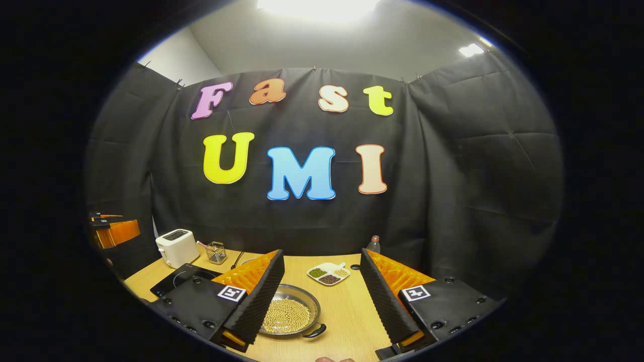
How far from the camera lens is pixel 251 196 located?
0.793 m

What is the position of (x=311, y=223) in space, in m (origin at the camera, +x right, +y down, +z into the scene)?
(-0.063, 0.233, 0.824)

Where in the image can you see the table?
(347,311)

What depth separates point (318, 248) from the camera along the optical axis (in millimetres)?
823

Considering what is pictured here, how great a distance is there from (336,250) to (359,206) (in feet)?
1.006

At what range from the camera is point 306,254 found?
81.5 centimetres

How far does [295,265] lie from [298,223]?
0.248 meters

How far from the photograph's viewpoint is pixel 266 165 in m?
0.805

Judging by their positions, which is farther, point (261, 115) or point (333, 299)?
point (261, 115)

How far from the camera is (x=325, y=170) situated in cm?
83.6

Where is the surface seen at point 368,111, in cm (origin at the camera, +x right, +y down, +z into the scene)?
(27.6, -51.6, 88.8)

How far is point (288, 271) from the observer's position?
0.625 m

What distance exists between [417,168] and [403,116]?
0.414 m

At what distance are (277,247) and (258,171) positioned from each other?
47.5 centimetres

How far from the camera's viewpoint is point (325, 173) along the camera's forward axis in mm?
835

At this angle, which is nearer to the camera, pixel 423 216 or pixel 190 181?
pixel 190 181

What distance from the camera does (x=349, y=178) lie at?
0.852 m

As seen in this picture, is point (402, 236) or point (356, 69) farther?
point (356, 69)
